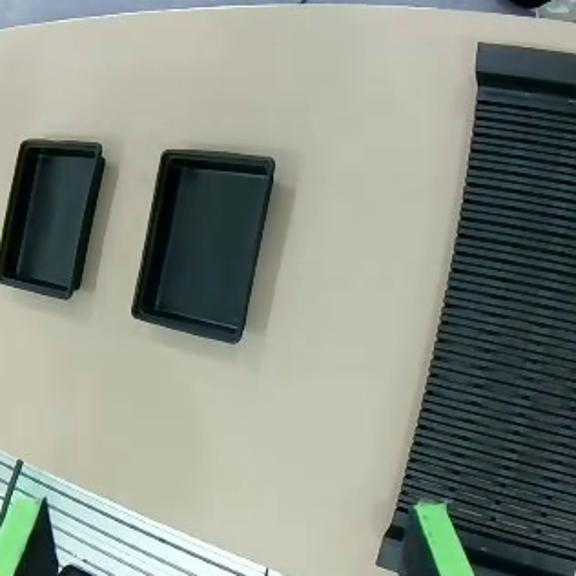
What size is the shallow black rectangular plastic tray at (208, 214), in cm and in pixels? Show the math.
True span ~ 19.0 cm
Opposite edges: (186, 330), (219, 153)
Apparent span = sqrt((219 - 186)**2 + (330 - 153)**2) = 180 px
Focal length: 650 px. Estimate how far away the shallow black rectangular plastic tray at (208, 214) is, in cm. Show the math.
Depth = focal length * true span / apparent span = 650 * 19.0 / 180 = 68.6 cm
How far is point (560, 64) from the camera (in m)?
0.477
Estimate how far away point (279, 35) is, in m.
0.658
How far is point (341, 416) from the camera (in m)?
0.623
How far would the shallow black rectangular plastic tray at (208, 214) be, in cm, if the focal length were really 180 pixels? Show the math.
Depth = focal length * true span / apparent span = 180 * 19.0 / 180 = 19.0 cm
